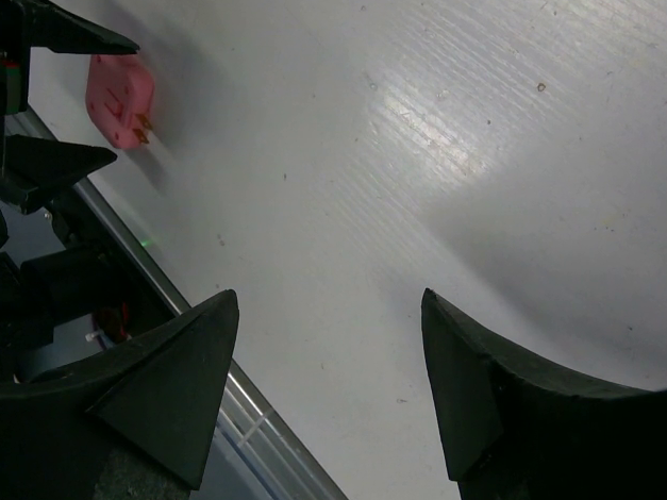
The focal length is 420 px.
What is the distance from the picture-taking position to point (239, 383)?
1.129 feet

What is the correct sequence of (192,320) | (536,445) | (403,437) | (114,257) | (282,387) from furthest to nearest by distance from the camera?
(114,257)
(282,387)
(403,437)
(192,320)
(536,445)

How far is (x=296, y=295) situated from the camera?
274mm

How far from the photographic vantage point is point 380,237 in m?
0.221

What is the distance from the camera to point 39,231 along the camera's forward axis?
512 mm

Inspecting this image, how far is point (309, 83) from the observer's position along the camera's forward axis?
0.220 meters

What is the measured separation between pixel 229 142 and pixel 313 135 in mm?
69

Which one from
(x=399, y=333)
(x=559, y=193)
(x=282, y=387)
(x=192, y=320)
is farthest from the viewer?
(x=282, y=387)

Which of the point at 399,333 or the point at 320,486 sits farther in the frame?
the point at 320,486

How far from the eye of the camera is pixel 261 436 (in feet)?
1.140

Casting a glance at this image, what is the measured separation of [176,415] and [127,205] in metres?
0.319

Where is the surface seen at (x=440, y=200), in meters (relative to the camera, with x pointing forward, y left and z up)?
(0.195, -0.050, 0.023)

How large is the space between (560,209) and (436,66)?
7.9cm

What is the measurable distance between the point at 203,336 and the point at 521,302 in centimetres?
14.0

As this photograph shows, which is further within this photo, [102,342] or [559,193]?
[102,342]

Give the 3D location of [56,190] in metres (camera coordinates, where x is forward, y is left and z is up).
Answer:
(0.295, 0.194, 0.042)

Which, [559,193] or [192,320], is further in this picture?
[559,193]

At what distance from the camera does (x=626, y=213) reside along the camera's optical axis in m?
0.153

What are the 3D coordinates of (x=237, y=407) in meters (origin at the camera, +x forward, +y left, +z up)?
(0.356, 0.081, -0.134)

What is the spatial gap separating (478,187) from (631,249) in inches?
2.47

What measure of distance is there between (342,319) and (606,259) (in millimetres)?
145

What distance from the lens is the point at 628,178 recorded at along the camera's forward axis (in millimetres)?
149

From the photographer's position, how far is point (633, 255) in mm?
155
